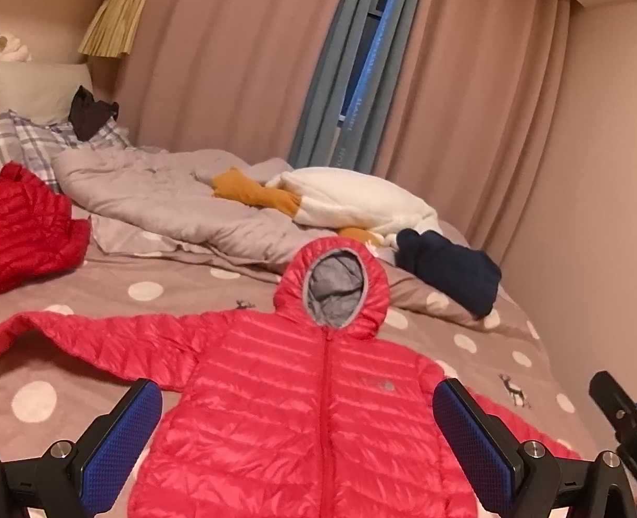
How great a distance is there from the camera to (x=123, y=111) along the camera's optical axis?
1.349 metres

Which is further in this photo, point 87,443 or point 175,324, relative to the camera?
point 175,324

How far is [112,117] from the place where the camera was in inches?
45.54

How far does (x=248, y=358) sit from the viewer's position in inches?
17.33

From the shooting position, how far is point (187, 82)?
1335 mm

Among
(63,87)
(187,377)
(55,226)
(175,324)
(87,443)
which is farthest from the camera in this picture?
(63,87)

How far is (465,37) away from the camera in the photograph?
1.195 m

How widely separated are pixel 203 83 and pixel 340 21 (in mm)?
718

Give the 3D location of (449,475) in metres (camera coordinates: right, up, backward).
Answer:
(0.182, -0.282, -0.333)

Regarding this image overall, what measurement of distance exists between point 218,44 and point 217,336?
1.465 metres

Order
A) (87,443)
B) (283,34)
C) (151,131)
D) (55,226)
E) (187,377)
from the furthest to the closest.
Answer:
(151,131), (283,34), (55,226), (187,377), (87,443)

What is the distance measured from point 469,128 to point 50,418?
5.837ft

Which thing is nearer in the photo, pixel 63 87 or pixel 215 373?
pixel 215 373

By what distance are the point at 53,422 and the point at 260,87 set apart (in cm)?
151.7

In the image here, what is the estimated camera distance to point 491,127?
1.380 metres

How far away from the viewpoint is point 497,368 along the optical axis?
64.8cm

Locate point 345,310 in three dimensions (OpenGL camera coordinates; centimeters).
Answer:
(5.3, -9.9, -62.2)

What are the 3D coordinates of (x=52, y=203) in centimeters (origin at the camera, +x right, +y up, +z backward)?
(-57.7, 14.0, -51.8)

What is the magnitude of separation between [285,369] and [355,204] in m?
0.582

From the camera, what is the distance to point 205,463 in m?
0.260

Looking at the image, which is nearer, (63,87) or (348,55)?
(63,87)

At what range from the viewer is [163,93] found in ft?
4.404

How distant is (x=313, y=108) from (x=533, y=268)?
1336 mm
